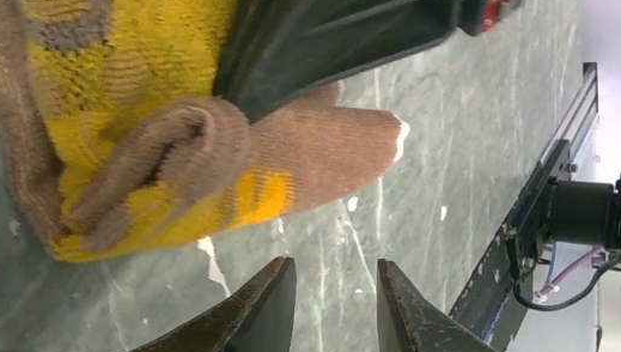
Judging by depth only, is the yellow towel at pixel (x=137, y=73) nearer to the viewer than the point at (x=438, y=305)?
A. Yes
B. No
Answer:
A.
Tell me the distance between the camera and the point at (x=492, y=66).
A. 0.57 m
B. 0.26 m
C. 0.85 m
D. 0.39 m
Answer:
D.
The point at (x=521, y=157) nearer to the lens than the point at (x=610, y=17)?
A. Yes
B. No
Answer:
A.
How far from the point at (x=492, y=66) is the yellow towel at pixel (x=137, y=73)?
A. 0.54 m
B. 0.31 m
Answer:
B.
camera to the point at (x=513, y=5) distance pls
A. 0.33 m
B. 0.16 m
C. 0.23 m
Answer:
B.
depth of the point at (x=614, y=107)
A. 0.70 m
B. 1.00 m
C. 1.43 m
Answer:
A.
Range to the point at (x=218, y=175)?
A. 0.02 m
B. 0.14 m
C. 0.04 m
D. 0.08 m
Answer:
B.
